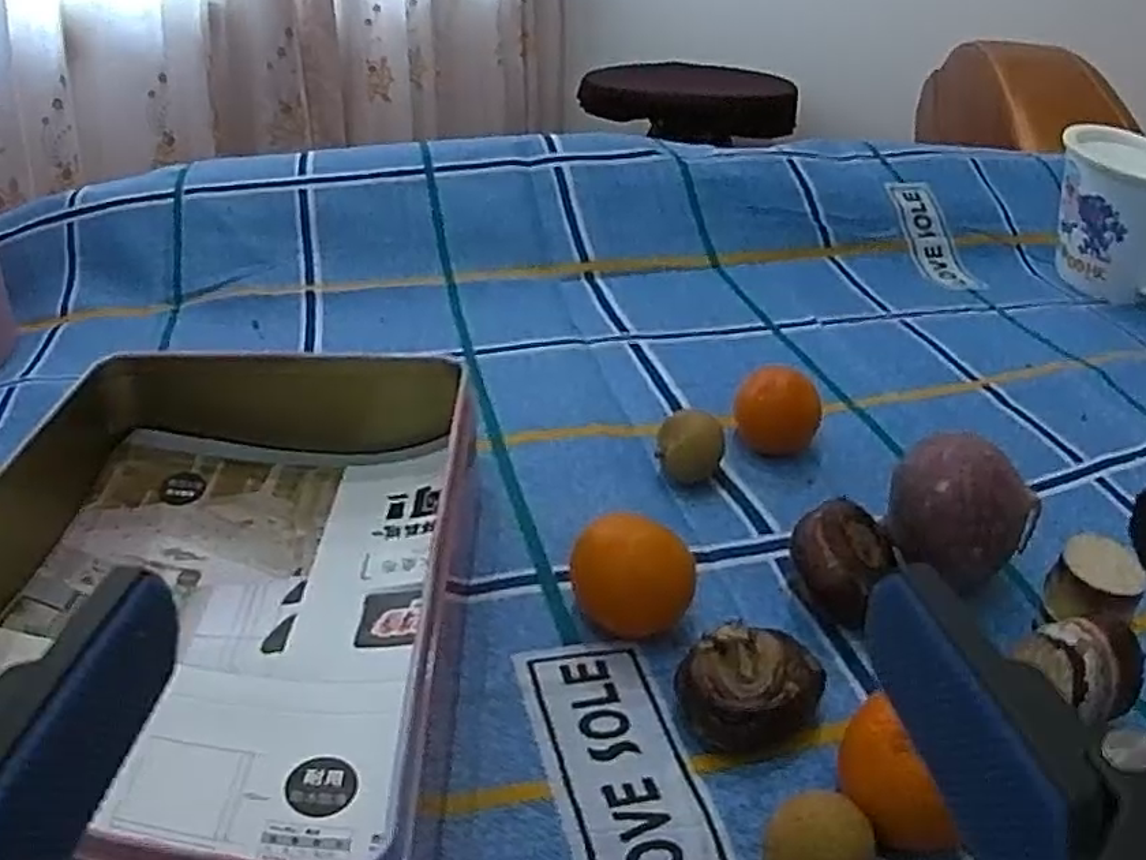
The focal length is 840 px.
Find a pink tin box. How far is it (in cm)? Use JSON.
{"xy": [304, 496], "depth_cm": 29.6}
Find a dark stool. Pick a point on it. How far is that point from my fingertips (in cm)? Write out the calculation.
Where the fingertips would meet: pixel (517, 553), depth: about 13.1 cm
Dark stool: pixel (682, 101), depth: about 206.2 cm
Forward = object depth - fingertip depth = 206.2 - 13.1 = 193.1 cm
Right of the fingertips: about 42.2 cm
Down from the fingertips: about -63.7 cm
Total distance = sqrt(forward^2 + right^2 + down^2) = sqrt(193.1^2 + 42.2^2 + (-63.7)^2) = 207.7 cm
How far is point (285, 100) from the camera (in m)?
1.438
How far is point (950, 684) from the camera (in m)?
0.082
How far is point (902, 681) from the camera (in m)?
0.094
